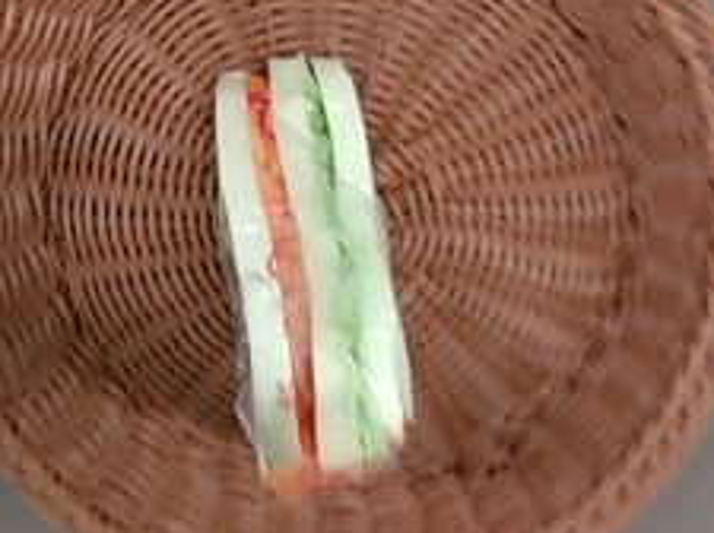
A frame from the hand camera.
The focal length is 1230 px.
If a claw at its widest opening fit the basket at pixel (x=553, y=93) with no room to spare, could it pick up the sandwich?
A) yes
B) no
A
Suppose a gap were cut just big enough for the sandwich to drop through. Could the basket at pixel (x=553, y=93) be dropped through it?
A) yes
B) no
B
